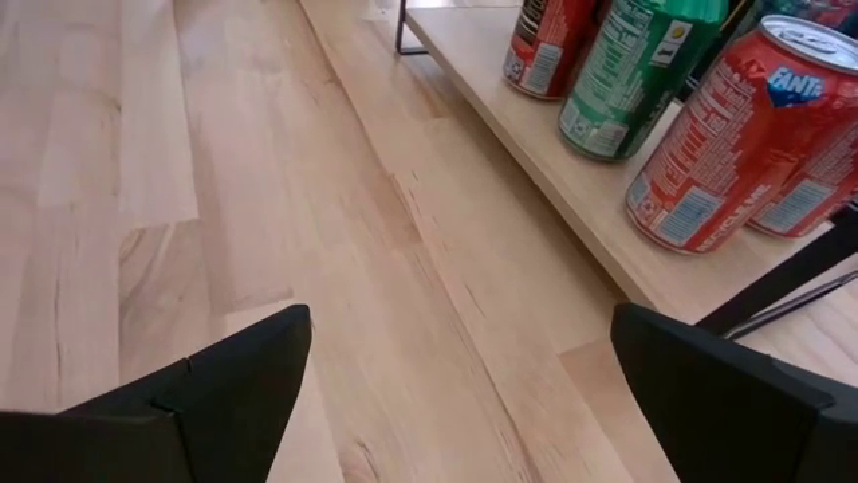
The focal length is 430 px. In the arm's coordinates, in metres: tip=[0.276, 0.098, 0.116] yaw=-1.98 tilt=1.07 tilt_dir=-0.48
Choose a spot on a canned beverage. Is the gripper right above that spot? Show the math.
Canned beverage: pixel (821, 187)
Spot straight below the gripper: (409, 461)
Error right in the image ≈ 0.237 m
Error up in the image ≈ 0.141 m
Image right, in the arm's axes = (cos(yaw), sin(yaw)) = (cos(-1.98), sin(-1.98)) = (-0.398, -0.917)
Image up, in the arm's axes = (-sin(yaw), cos(yaw)) = (0.917, -0.398)
Move = error right * image right + error up * image up = 0.237 * (-0.398, -0.917) + 0.141 * (0.917, -0.398) = (0.035, -0.273) m
New position = tip + move = (0.276, 0.098) + (0.035, -0.273) = (0.311, -0.175) m
Length of the move = sqrt(0.035^2 + (-0.273)^2) = 0.275 m
Lined up (within 0.02 m)? 0.275 >= 0.02, so no
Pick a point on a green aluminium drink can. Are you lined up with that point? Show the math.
Green aluminium drink can: pixel (657, 32)
Spot straight below the gripper: (409, 461)
Error right in the image ≈ 0.121 m
Error up in the image ≈ 0.196 m
Image right, in the arm's axes = (cos(yaw), sin(yaw)) = (cos(-1.98), sin(-1.98)) = (-0.398, -0.917)
Image up, in the arm's axes = (-sin(yaw), cos(yaw)) = (0.917, -0.398)
Move = error right * image right + error up * image up = 0.121 * (-0.398, -0.917) + 0.196 * (0.917, -0.398) = (0.132, -0.189) m
New position = tip + move = (0.276, 0.098) + (0.132, -0.189) = (0.408, -0.091) m
Length of the move = sqrt(0.132^2 + (-0.189)^2) = 0.231 m
Lined up (within 0.02 m)? 0.231 >= 0.02, so no
